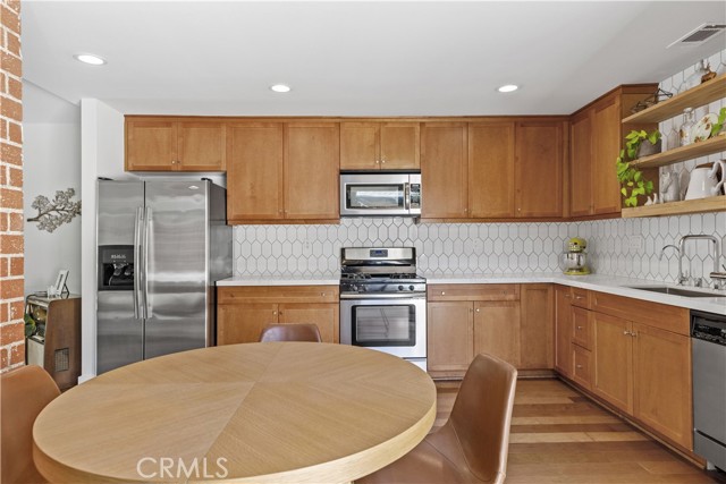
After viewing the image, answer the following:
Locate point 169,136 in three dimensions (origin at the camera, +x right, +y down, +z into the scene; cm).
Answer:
(-181, -99, 371)

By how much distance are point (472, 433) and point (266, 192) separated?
2.95m

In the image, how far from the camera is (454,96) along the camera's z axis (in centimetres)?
327

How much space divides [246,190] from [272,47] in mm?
1628

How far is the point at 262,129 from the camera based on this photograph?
377cm

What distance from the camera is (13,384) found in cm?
127

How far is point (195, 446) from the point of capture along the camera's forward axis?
0.88m

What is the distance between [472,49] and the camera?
2.45 meters

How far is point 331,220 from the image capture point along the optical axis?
12.4 ft

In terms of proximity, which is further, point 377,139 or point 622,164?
point 377,139

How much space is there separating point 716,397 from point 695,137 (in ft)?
4.90

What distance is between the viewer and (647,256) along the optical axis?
3125 millimetres

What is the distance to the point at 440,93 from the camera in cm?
319

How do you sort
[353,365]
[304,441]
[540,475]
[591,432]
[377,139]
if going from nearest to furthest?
[304,441], [353,365], [540,475], [591,432], [377,139]

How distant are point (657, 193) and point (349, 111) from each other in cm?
256

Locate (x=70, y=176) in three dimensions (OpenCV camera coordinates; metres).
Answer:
(-2.94, -0.66, 3.99)

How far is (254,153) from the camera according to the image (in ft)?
12.4

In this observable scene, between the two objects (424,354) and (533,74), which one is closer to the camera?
(533,74)

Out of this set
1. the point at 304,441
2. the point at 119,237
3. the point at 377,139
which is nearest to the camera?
the point at 304,441

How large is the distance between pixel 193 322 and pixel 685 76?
411cm

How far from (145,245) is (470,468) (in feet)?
9.44

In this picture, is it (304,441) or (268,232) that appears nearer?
(304,441)

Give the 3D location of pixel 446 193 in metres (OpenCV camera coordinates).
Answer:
(0.80, -0.47, 3.80)
